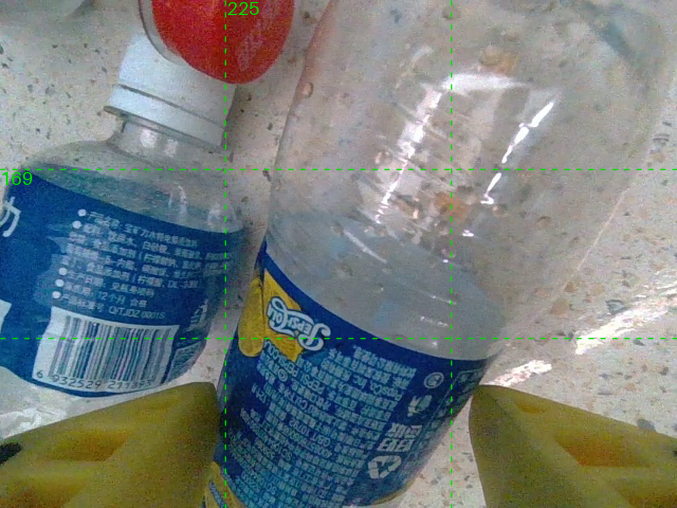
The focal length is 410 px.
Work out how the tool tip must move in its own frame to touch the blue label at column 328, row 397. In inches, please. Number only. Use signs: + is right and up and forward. [-0.1, +0.5, -0.4]
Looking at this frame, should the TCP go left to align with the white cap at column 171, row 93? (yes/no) yes
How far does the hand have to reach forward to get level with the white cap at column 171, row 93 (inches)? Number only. 1.7
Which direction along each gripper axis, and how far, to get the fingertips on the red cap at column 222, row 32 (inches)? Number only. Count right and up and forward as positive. [-1.0, +3.0, +1.1]
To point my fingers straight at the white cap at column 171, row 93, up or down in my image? up
